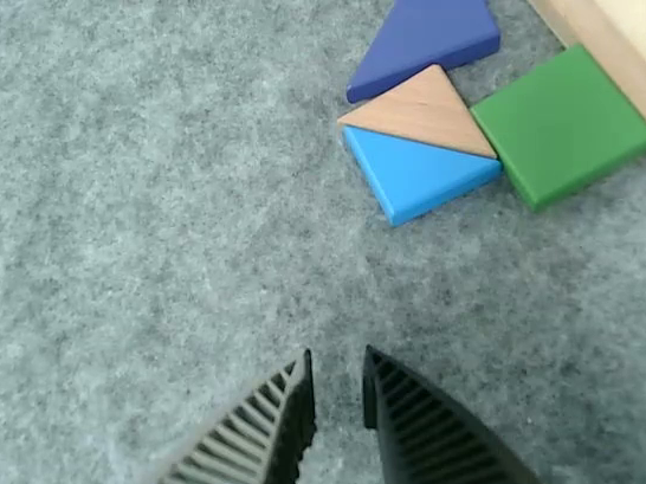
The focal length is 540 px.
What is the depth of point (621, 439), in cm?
13.6
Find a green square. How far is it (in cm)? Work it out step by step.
Position in the image: (563, 124)
Endpoints: (502, 162), (620, 92)
Apparent size = sqrt((620 - 502)^2 + (162 - 92)^2) = 137 px
True size ≈ 3.7 cm
Distance = focal length * true size / apparent size = 540 * 3.7 / 137 = 14.6 cm
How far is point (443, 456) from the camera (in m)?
0.092
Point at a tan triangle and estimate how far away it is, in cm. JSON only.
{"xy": [421, 109], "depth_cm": 15.4}
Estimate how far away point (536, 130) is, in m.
0.146
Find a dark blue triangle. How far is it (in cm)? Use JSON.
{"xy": [427, 36], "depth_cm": 16.1}
